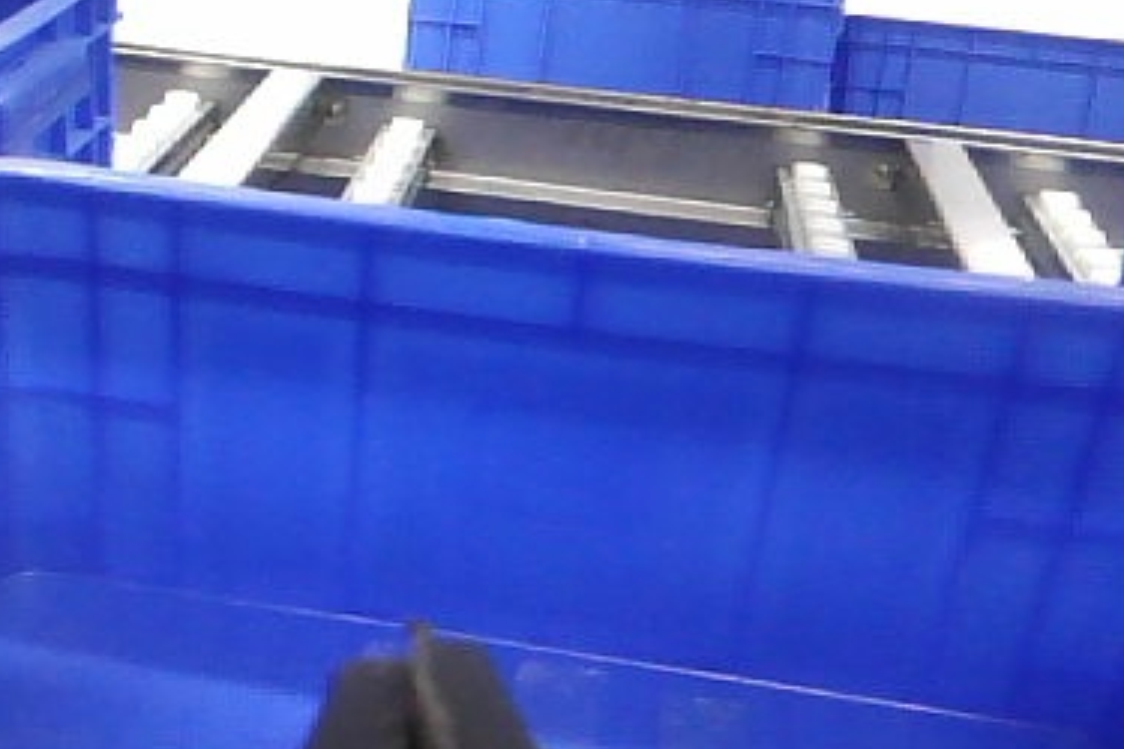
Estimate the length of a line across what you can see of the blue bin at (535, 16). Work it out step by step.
Actual span ≈ 41.2 cm
Edges: (413, 5), (834, 43)
Span in the image = √((834 − 413)² + (43 − 5)²) = 423 px
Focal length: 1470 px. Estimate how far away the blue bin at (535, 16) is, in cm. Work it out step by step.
Depth = focal length × actual span / span in the image = 1470 × 41.2 / 423 = 143.2 cm
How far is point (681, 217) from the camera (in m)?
1.144
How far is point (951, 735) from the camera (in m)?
0.502
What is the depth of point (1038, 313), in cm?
44.6
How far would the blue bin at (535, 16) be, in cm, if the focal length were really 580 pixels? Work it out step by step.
Depth = focal length × actual span / span in the image = 580 × 41.2 / 423 = 56.5 cm
